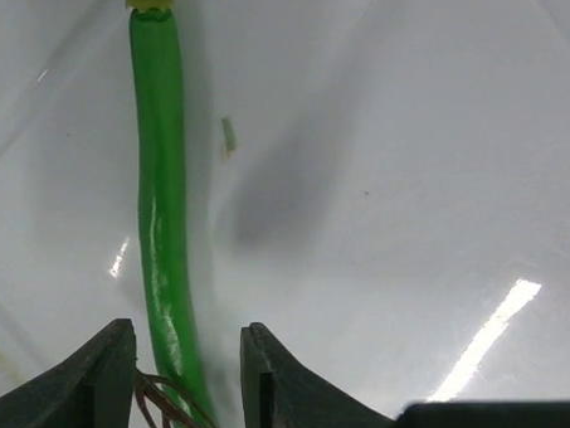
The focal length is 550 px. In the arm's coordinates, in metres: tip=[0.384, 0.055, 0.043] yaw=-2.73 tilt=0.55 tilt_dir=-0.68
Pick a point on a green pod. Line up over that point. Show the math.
Green pod: pixel (161, 195)
Where the gripper would land: (217, 290)
Error right in the picture: about -0.014 m
Error up in the picture: about 0.032 m
Picture right, in the arm's axes = (cos(yaw), sin(yaw)) = (cos(-2.73), sin(-2.73)) = (-0.916, -0.400)
Picture up, in the arm's axes = (-sin(yaw), cos(yaw)) = (0.400, -0.916)
Move = error right * picture right + error up * picture up = -0.014 * (-0.916, -0.400) + 0.032 * (0.400, -0.916) = (0.026, -0.024) m
New position = tip + move = (0.384, 0.055) + (0.026, -0.024) = (0.410, 0.031) m
Length of the move = sqrt(0.026^2 + (-0.024)^2) = 0.035 m
Already lined up (within 0.02 m)? 0.035 >= 0.02, so no
